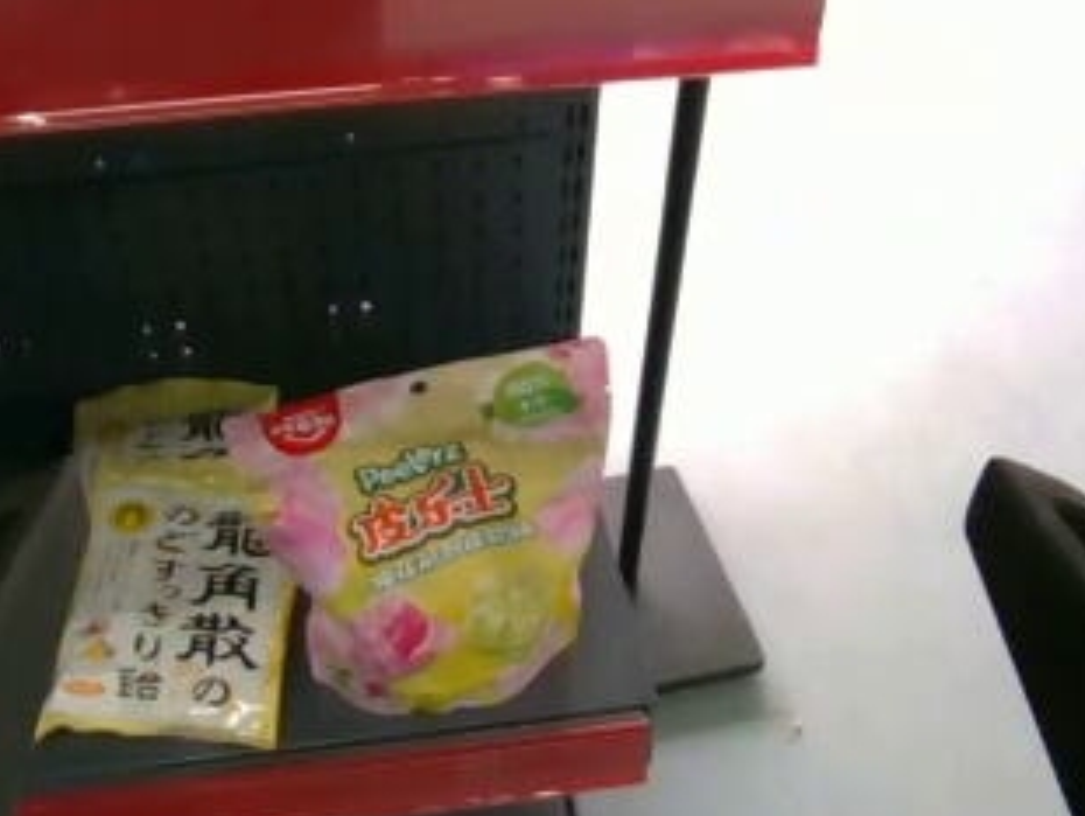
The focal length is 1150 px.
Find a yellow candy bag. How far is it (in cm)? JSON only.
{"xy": [425, 474], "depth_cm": 53.2}
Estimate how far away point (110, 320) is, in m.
0.749
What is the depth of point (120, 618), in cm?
64.0
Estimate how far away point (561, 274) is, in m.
0.770
